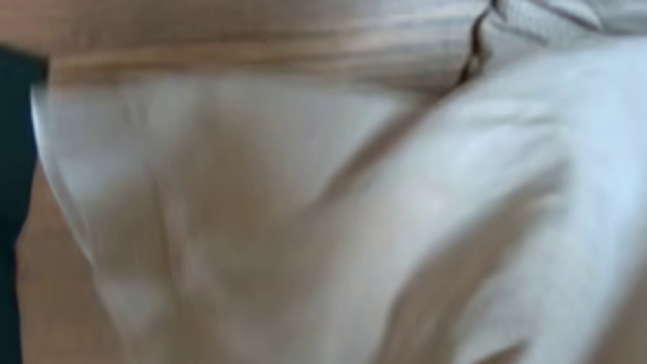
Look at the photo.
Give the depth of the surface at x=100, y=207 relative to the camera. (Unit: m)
Estimated at 0.310 metres.
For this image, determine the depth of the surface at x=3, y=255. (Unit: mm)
The camera is 324 millimetres from the surface at x=3, y=255.
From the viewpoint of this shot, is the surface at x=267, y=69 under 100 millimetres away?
no
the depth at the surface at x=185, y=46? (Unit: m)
Looks like 0.305 metres.
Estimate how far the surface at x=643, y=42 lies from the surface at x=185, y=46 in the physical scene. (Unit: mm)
The distance is about 193 millimetres.
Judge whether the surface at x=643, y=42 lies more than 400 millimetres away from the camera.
no
